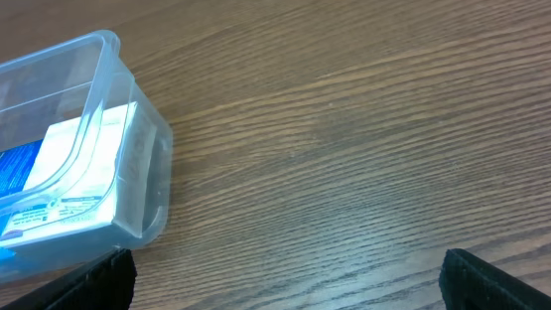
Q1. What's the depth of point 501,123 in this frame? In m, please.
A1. ~0.207 meters

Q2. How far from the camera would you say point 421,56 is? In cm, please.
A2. ~25.9 centimeters

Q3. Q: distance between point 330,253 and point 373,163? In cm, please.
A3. ~6.8 centimeters

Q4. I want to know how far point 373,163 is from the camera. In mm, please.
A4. ~219 millimeters

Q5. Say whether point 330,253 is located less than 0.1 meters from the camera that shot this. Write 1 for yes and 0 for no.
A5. 0

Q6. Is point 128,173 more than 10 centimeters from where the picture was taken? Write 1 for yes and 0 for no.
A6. 1

